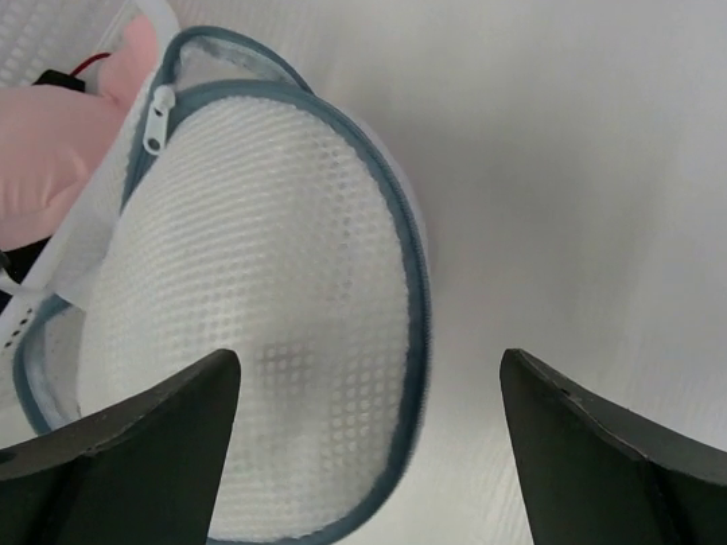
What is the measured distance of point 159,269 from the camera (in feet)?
0.59

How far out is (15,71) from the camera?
0.44 m

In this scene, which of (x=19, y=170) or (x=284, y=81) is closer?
(x=284, y=81)

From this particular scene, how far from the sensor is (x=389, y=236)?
156 mm

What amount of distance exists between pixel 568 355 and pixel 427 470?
95 millimetres

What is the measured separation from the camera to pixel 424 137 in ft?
0.97

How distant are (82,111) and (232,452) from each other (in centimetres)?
31.4

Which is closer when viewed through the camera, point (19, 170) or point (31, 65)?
point (19, 170)

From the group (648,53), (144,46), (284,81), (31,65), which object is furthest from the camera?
(31,65)

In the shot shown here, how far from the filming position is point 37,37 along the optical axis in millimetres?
427

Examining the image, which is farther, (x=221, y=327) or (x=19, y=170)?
(x=19, y=170)

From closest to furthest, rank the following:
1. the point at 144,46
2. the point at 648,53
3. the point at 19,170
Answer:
the point at 648,53, the point at 19,170, the point at 144,46

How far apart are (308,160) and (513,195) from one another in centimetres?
13.8

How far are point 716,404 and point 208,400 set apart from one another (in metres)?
0.21

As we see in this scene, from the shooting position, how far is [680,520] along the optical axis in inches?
2.38

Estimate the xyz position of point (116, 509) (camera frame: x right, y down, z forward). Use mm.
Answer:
(-37, 36, 79)

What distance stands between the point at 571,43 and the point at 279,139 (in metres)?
0.17

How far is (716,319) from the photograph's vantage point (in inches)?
8.52

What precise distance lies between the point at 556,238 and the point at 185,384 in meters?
0.20

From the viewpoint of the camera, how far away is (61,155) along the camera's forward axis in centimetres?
34.4

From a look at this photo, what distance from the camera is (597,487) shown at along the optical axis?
0.274 ft

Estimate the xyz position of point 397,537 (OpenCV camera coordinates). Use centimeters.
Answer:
(1.9, 14.3, 27.8)

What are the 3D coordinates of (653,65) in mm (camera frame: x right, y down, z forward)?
(134, -96, 240)
